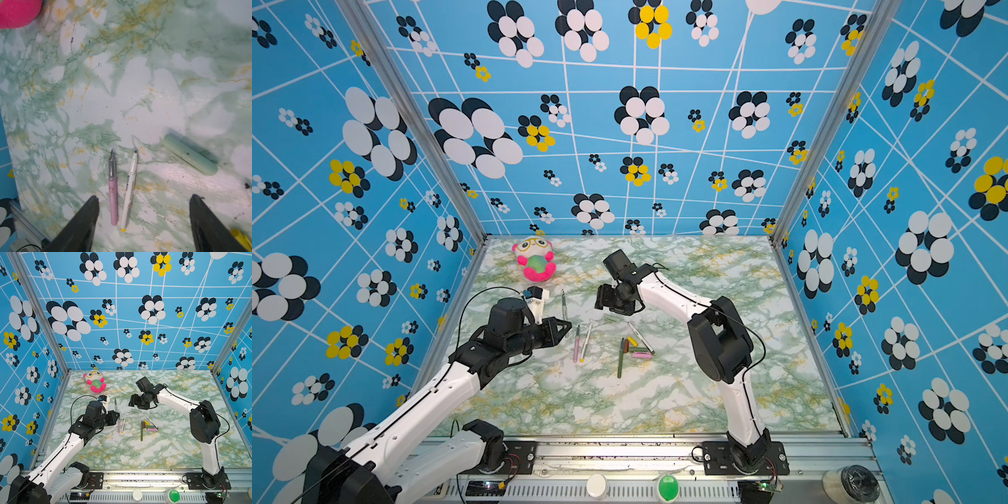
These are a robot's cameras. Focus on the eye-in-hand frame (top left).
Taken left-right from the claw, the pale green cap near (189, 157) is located 0.049 m right.
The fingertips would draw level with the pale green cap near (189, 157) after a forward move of 0.051 m.
